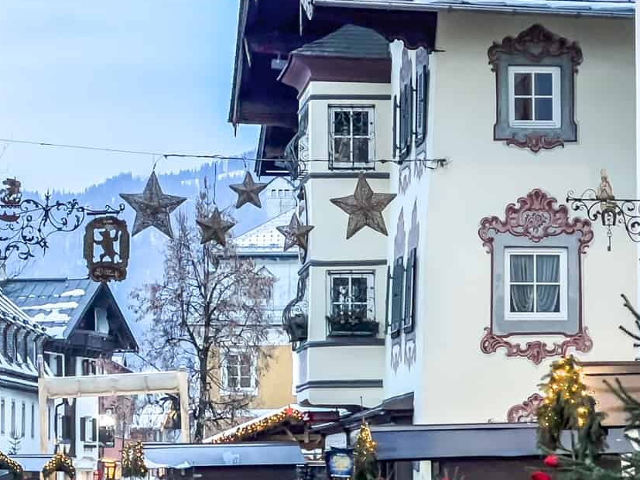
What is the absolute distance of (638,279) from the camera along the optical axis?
2812 centimetres

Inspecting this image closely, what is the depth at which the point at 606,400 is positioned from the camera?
17068 mm

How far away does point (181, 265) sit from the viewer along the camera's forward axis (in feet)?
243

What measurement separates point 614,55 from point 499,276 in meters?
3.89

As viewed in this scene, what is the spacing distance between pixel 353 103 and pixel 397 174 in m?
3.65

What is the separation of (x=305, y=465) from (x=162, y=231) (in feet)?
49.8

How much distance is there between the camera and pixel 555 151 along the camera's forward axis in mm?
35892

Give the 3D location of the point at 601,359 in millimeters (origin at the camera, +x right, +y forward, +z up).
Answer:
(4296, 35323, -1824)

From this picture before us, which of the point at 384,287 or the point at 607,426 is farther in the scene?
the point at 384,287

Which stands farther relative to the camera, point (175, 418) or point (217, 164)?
point (175, 418)

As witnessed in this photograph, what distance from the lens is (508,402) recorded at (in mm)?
35891

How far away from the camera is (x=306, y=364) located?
1761 inches

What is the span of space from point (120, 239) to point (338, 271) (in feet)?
47.3

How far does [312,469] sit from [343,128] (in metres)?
7.15

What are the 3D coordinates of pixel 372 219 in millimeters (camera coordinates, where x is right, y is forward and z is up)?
(866, 38026, 338)

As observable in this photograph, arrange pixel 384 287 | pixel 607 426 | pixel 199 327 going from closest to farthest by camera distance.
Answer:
1. pixel 607 426
2. pixel 384 287
3. pixel 199 327

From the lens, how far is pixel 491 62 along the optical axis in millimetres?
35898

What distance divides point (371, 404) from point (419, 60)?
9.00 metres

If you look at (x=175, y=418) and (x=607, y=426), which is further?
(x=175, y=418)

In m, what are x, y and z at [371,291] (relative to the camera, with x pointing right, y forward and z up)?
(1.00, 44.72, -1.00)

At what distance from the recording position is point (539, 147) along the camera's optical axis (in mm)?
35824

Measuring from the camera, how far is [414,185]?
1495 inches

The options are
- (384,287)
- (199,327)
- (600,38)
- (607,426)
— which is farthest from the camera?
(199,327)
